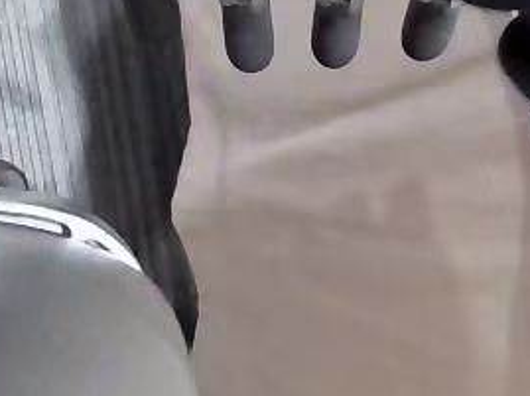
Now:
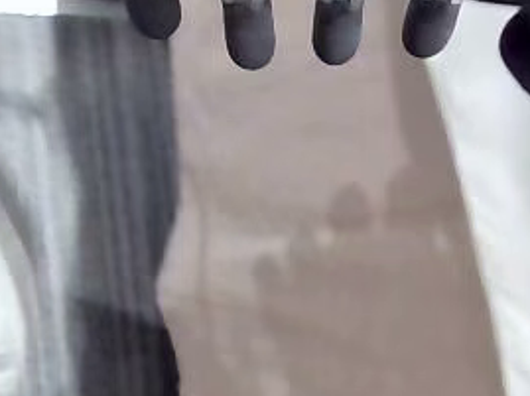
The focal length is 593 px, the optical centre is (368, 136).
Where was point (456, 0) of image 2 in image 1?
on the gripper
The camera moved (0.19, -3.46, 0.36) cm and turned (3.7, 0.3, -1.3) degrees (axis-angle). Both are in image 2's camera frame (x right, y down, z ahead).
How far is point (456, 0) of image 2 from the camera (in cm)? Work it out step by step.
In image 1: it moves with the camera, so can't triangulate
Depth ~ 14.4 cm
